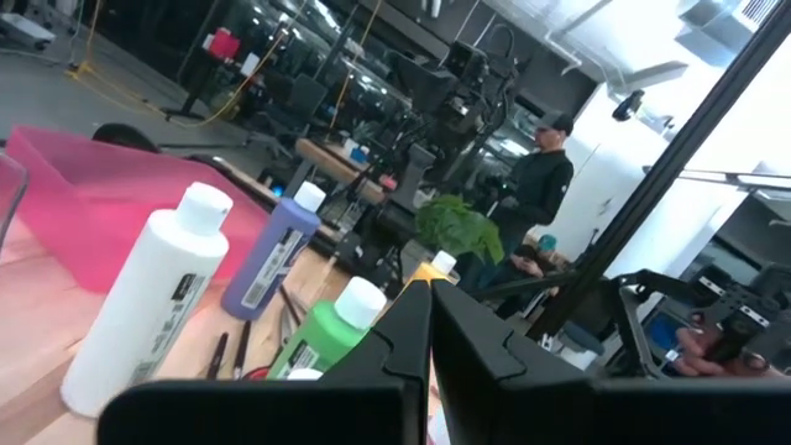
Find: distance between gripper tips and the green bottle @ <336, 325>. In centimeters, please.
Around 15.5 cm, I'd say.

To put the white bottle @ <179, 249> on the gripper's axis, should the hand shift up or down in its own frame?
It's down in the gripper's frame.

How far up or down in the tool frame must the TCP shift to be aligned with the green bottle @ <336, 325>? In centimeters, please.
Go 8.8 cm down.

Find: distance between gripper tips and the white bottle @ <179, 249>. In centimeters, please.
Around 18.4 cm, I'd say.

